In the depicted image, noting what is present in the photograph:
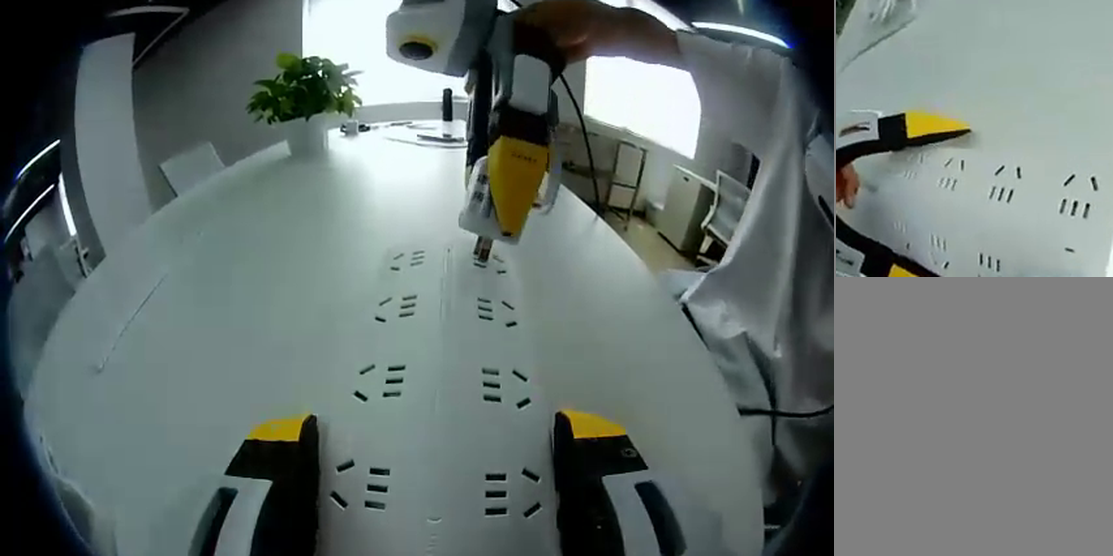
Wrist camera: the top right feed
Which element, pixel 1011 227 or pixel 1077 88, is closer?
pixel 1011 227

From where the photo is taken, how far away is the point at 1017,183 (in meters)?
0.163

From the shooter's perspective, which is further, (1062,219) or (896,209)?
(896,209)

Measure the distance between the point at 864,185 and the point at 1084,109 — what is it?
0.254 m

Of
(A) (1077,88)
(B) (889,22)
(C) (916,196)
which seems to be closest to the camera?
(A) (1077,88)

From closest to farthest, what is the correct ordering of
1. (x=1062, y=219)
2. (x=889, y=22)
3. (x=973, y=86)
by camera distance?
(x=1062, y=219)
(x=973, y=86)
(x=889, y=22)

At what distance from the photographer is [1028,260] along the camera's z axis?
0.459ft

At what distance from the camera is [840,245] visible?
7.72 inches

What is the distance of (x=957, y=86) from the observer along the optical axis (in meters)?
0.259

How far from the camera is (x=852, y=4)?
3.210 meters

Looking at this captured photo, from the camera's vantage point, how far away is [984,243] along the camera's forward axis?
0.164m

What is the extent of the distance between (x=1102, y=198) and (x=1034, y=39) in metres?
0.139

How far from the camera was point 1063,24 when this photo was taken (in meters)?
0.204

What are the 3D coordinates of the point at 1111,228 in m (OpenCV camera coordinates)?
(0.062, 0.041, 0.120)

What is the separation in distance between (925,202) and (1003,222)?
70 millimetres

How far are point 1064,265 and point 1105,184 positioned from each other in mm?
45

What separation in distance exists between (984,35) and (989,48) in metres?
0.018

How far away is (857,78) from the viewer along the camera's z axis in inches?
16.76

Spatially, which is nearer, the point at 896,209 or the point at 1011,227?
the point at 1011,227

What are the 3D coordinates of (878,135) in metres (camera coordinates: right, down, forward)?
(-0.073, -0.004, 0.214)

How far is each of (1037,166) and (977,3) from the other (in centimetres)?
19.8

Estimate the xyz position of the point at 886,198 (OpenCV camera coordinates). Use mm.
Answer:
(-77, 49, 245)

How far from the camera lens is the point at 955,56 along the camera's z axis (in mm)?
275
